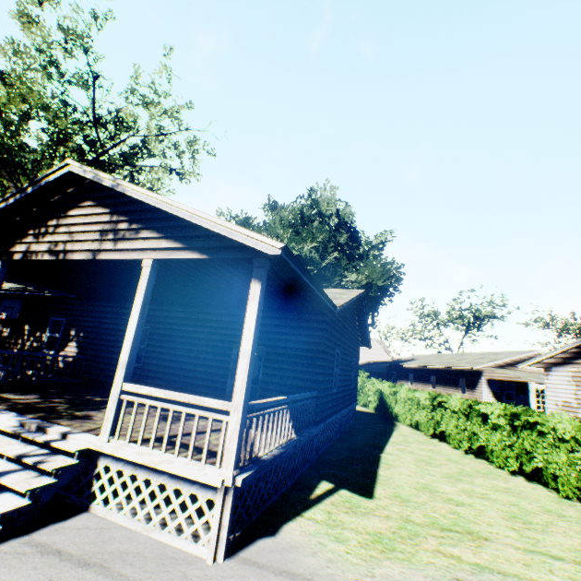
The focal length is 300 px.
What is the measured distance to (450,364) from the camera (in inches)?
1158

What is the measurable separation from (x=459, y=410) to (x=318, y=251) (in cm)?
2369

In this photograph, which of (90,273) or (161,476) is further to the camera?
(90,273)

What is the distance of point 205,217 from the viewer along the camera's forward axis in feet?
16.5

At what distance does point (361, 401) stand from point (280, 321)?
18.2m

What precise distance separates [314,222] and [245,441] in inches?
1603

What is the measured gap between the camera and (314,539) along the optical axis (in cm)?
499

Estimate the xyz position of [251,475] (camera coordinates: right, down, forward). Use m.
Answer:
(-0.62, 2.90, 4.65)

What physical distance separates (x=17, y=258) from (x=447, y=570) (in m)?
11.1

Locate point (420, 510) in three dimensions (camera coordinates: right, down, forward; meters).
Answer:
(2.91, 4.91, 6.61)

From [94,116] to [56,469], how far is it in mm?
22845

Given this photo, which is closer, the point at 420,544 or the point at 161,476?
the point at 161,476

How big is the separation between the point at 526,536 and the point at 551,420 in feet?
16.1

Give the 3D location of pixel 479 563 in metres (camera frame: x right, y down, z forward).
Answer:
(3.10, 4.50, 4.87)

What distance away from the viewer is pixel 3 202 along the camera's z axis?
7.41m

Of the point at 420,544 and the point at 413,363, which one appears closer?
the point at 420,544

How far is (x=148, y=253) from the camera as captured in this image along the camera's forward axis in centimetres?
606

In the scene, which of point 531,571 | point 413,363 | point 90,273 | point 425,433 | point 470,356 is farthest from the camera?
point 413,363

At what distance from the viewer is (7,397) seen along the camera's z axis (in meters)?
8.03

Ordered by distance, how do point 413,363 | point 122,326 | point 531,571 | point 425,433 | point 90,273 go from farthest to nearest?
point 413,363
point 425,433
point 122,326
point 90,273
point 531,571

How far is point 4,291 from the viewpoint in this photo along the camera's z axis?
536 inches

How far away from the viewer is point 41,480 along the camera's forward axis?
4595 millimetres

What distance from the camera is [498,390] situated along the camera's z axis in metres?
26.1
